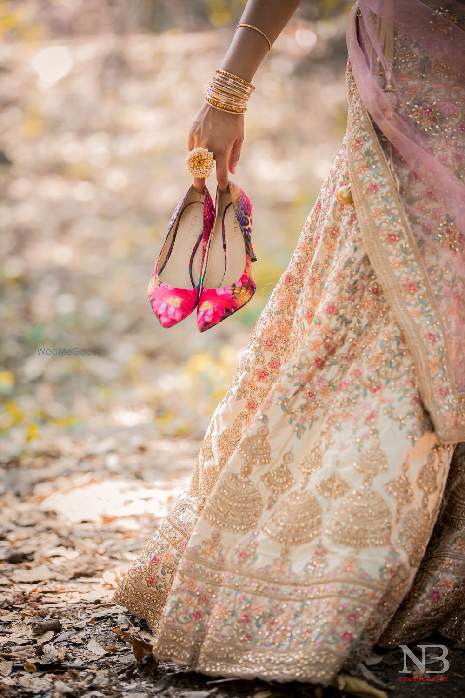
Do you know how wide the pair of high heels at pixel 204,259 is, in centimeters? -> 14.5 centimeters.
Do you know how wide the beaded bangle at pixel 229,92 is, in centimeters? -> 6.0 centimeters.
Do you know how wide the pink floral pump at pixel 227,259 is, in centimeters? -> 7.2 centimeters.
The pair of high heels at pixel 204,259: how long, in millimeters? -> 237 millimeters.
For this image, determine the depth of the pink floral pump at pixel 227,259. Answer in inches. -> 59.3 inches.
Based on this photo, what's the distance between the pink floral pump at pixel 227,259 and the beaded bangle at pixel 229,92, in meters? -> 0.249 meters.
